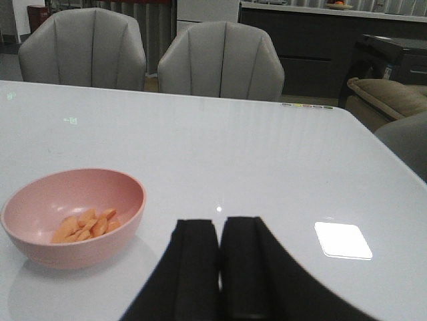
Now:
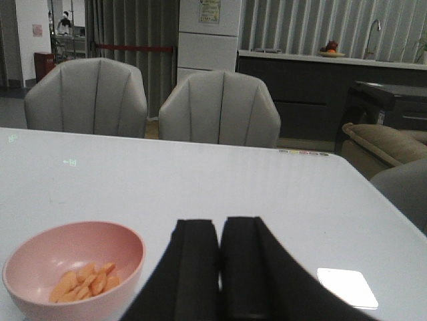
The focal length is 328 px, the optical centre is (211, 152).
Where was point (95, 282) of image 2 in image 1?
[96, 226]
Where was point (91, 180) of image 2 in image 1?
[89, 131]
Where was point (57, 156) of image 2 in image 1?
[54, 107]
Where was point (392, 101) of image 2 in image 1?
[400, 55]
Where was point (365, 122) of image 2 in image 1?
[371, 76]
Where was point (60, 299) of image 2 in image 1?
[61, 241]
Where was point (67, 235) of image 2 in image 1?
[66, 181]
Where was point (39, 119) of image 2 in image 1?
[35, 72]
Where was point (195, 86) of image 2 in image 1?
[196, 38]
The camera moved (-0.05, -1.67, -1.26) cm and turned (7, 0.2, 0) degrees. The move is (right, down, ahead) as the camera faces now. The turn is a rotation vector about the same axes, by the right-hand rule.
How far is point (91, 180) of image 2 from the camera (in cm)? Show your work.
In image 1: (89, 131)
Lens distortion: small
With the camera's turn undone = (89, 131) rotated by (-7, -0.2, 0) degrees = (88, 171)
Disparity in y = 171 - 180 = -9 px, too small to triangulate
Estimated depth ≈ 66.4 cm
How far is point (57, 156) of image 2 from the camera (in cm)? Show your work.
In image 1: (54, 107)
Lens distortion: small
With the camera's turn undone = (54, 107) rotated by (-7, -0.2, 0) degrees = (54, 147)
Disparity in y = 147 - 156 = -9 px, too small to triangulate
Estimated depth ≈ 77.2 cm
